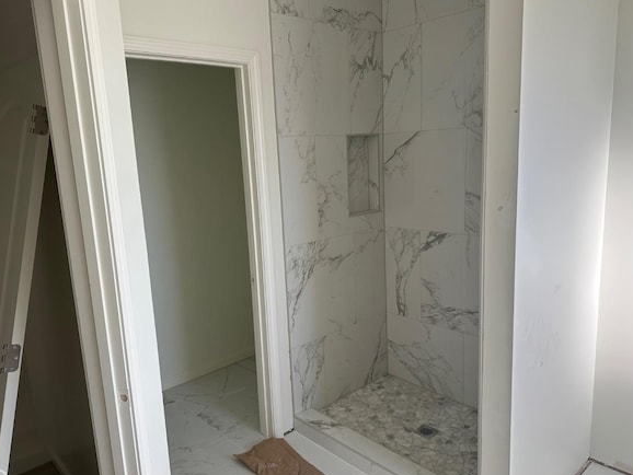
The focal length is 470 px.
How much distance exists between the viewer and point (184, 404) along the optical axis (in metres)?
3.20

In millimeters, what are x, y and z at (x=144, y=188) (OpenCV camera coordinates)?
(-1163, -328, 3190)

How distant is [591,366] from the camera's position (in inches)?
92.9

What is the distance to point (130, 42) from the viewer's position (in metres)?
2.00

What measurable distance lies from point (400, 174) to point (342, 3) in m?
1.09

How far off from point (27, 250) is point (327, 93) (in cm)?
180

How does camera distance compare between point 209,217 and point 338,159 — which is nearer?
point 338,159

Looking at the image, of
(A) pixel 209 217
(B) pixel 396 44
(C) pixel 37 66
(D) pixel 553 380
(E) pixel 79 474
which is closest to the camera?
(C) pixel 37 66

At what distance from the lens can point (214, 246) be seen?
3.59 metres

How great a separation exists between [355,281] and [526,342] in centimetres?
142

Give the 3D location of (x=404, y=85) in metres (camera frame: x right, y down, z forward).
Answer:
(0.55, -0.95, 2.99)

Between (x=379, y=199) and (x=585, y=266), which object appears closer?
(x=585, y=266)

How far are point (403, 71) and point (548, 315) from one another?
69.7 inches

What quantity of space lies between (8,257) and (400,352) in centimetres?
245

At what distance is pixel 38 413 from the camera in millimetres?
2849

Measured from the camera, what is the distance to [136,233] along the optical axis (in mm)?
1464

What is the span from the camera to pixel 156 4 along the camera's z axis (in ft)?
6.77

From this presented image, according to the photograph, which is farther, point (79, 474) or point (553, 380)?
point (79, 474)

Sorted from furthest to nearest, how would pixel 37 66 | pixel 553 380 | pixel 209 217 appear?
pixel 209 217 > pixel 553 380 > pixel 37 66

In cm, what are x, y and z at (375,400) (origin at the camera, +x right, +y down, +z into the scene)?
(39, 107, 311)

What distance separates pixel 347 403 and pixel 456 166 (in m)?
1.66

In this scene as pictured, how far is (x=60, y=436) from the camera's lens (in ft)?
8.76

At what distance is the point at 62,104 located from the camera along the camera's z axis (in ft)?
4.43
